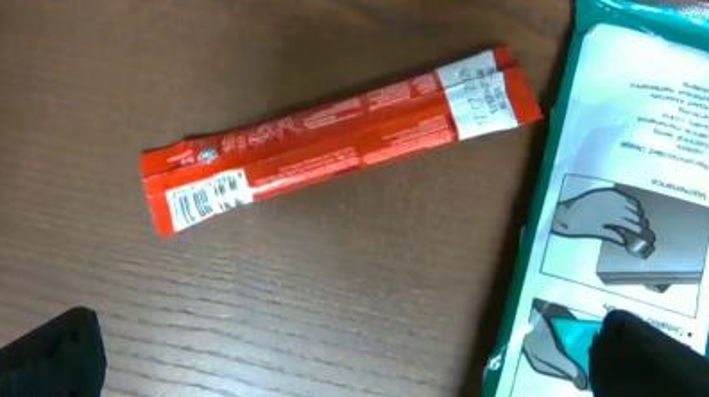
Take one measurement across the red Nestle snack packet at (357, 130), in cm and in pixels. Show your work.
True size ~ 15.7 cm
Opposite edges: (148, 196), (524, 79)
Size in pixels = sqrt((524 - 148)**2 + (196 - 79)**2) = 394 px
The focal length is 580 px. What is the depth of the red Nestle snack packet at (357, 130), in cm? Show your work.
Depth = focal length * true size / size in pixels = 580 * 15.7 / 394 = 23.1 cm
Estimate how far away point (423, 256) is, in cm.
23.3
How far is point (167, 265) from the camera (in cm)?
23.0
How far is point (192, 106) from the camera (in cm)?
23.7
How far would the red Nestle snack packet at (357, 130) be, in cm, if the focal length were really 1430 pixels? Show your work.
Depth = focal length * true size / size in pixels = 1430 * 15.7 / 394 = 57.0 cm
